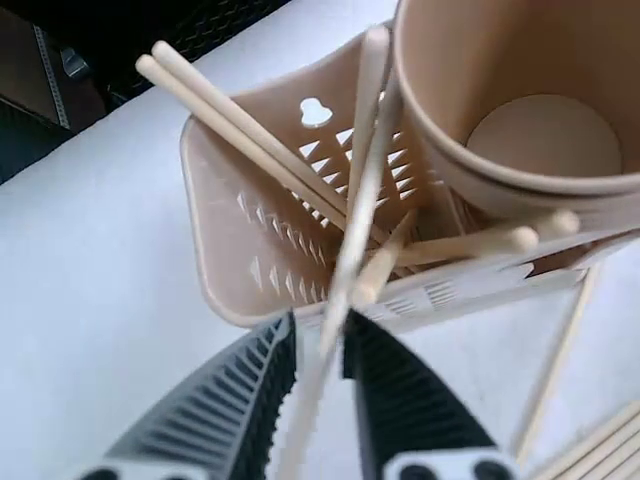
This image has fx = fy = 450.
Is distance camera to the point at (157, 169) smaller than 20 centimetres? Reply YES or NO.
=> NO
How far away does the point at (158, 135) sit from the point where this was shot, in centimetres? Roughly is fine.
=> About 31 centimetres.
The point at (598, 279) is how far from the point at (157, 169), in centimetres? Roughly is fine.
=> I'd say 27 centimetres.
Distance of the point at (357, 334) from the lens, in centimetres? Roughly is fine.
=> Depth: 12 centimetres.
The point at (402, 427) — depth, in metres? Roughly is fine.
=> 0.09 metres from the camera.
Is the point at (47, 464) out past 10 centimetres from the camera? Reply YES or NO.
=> YES
